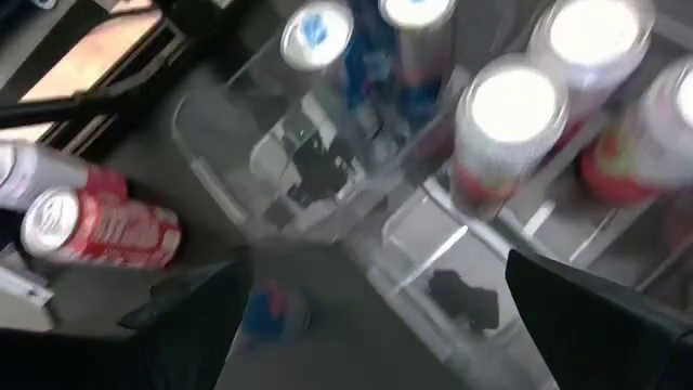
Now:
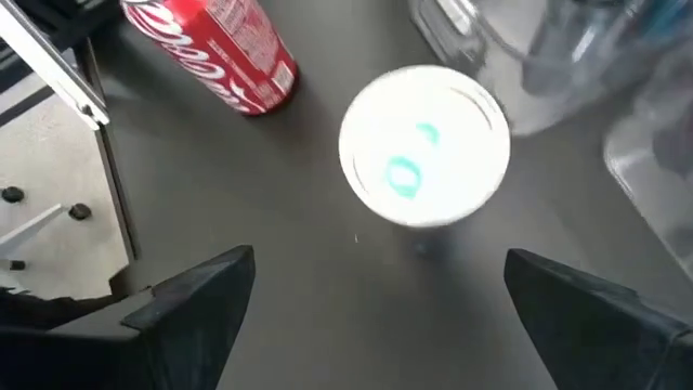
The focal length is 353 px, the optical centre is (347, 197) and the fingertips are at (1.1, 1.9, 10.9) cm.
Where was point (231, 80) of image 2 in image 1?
[130, 261]
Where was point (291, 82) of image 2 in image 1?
[180, 238]
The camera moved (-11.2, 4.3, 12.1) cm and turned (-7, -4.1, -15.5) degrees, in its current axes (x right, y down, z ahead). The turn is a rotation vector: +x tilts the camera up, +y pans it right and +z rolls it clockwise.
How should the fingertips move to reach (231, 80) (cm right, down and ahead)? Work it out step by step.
Same point in image 1: (130, 261)
Lens distortion: small
With the camera's turn undone = (130, 261) rotated by (7, 4.1, 15.5) degrees = (161, 162)
Disparity in y = 162 − 80 = 82 px
Pixels from centre = 162 − 197 = -35 px
Depth = (focal length × move down − pixels from centre × move ahead) / disparity = (353 × 4.3 − (-35) × 12.1) / 82 = (1517.9 − (-423.5)) / 82 = 1941.4 / 82 = 23.7 cm
Right of the camera = (x − centre x) × depth / focal length = (231 − 347) × 23.7 / 353 = -7.8 cm
Down from the camera = (y − centre y) × depth / focal length = (80 − 197) × 23.7 / 353 = -7.9 cm
Offset = (right, down, depth) − fingertips = (-7.8, -7.9, 23.7) − (1.1, 1.9, 10.9) = (-8.9, -9.8, 12.8) cm
Between the fingers? no
